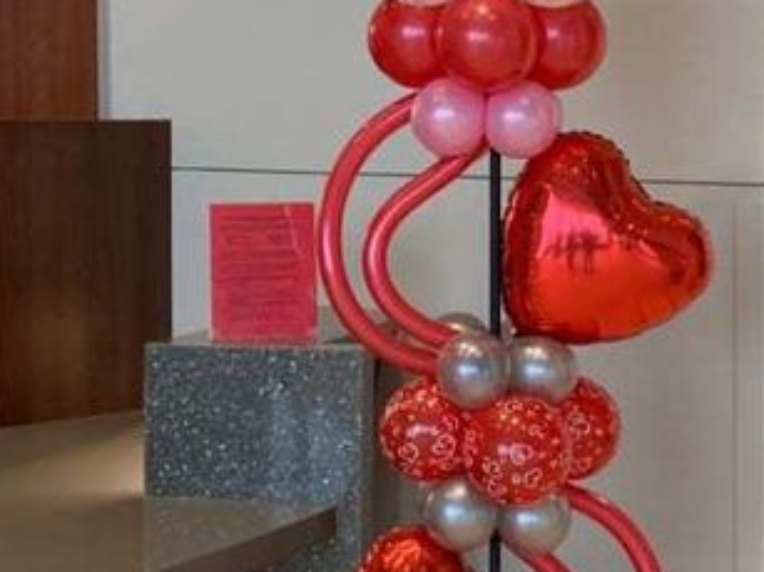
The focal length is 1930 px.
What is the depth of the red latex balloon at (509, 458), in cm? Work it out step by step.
Edge pixels: (514, 396), (514, 506)
True size ≈ 15.7 cm
Size in the image = 506 - 396 = 110 px
Depth = focal length · true size / size in the image = 1930 · 15.7 / 110 = 275.5 cm
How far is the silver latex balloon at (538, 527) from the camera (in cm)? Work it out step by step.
Edge pixels: (496, 527), (570, 527)
True size ≈ 10.6 cm
Size in the image = 570 - 496 = 74 px
Depth = focal length · true size / size in the image = 1930 · 10.6 / 74 = 276.5 cm
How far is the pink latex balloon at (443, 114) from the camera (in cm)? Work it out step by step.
Edge pixels: (447, 77), (447, 160)
True size ≈ 12.0 cm
Size in the image = 160 - 77 = 83 px
Depth = focal length · true size / size in the image = 1930 · 12.0 / 83 = 279.0 cm
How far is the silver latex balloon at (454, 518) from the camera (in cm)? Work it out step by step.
Edge pixels: (430, 489), (488, 546)
True size ≈ 11.6 cm
Size in the image = √((488 - 430)² + (546 - 489)²) = 81 px
Depth = focal length · true size / size in the image = 1930 · 11.6 / 81 = 276.4 cm
